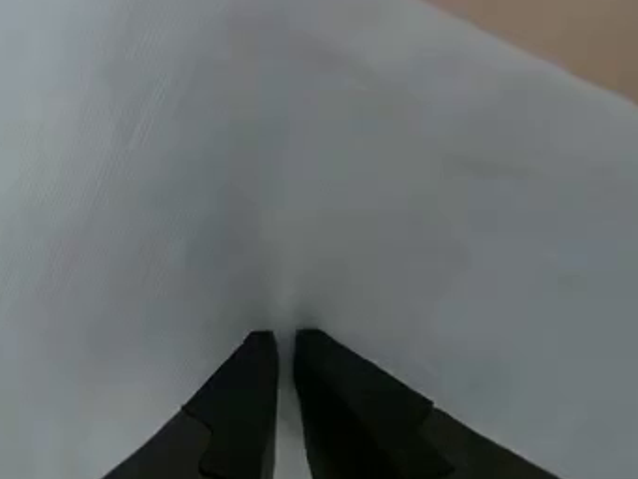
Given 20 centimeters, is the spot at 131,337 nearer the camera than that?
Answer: Yes.
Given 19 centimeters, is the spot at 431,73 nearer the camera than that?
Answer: Yes.
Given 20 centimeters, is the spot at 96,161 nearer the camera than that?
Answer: Yes.
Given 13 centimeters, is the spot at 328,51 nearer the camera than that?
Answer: Yes.
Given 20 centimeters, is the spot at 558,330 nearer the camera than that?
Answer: Yes.
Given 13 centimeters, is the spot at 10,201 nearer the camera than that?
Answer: Yes.
